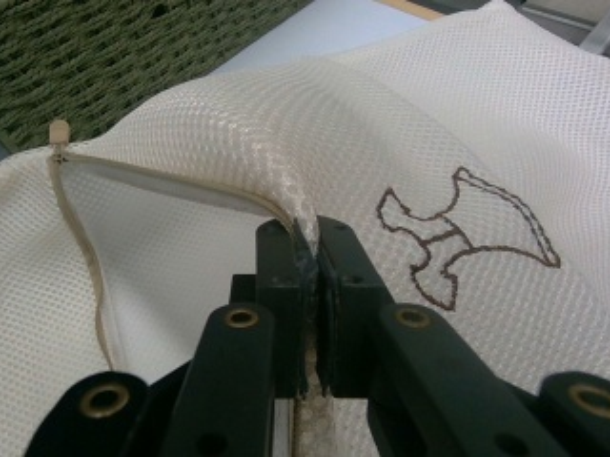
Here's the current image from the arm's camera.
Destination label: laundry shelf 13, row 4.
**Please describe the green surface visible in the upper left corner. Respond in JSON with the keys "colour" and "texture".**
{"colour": "dark green", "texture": "woven"}

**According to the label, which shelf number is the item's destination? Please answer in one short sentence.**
The item should go to shelf 13.

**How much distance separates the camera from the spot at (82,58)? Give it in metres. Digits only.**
0.263

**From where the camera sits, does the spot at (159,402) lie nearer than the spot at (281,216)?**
Yes.

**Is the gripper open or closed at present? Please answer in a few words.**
Closed, pinching the fabric

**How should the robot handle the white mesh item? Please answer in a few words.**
Gently, without snagging the mesh

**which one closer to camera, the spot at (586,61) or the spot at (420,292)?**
spot at (420,292)

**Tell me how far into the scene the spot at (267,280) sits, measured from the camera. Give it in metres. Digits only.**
0.083

